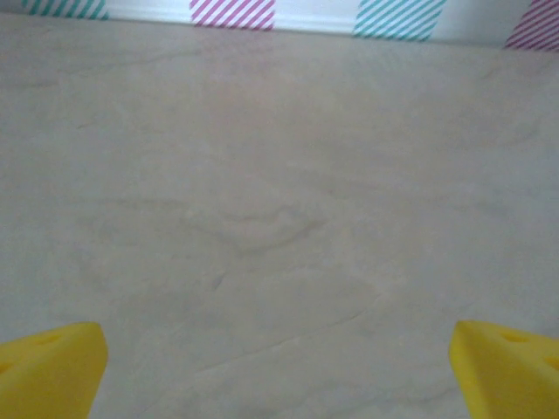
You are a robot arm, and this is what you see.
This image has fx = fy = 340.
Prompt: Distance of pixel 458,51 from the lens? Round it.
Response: Its depth is about 0.37 meters.

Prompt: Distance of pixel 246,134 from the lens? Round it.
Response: Its depth is about 0.28 meters.

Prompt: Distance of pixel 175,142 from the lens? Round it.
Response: Its depth is about 0.28 meters.

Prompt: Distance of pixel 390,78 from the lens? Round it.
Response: Its depth is about 0.34 meters.

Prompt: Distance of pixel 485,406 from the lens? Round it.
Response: Its depth is about 0.08 meters.

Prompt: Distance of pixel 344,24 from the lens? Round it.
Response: Its depth is about 0.37 meters.

